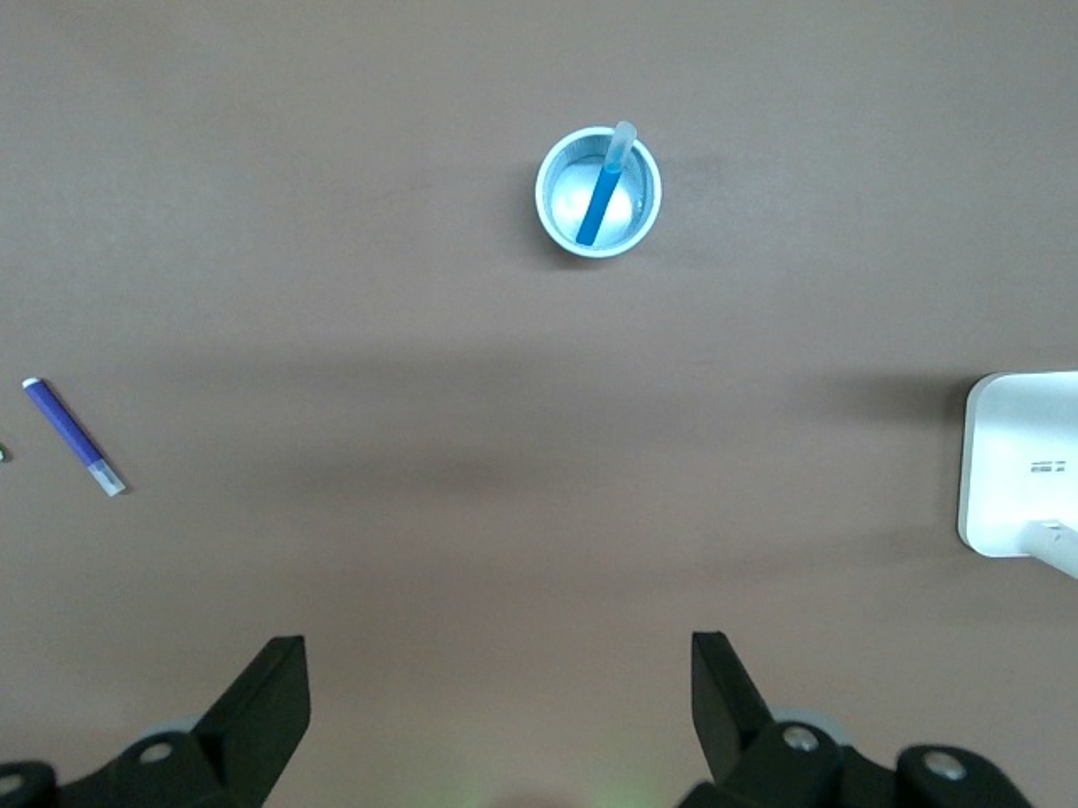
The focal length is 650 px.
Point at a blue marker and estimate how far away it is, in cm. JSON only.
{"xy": [42, 396], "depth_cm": 61.0}
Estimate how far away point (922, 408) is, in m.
0.580
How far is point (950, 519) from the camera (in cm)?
60.0
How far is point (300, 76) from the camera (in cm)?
54.9
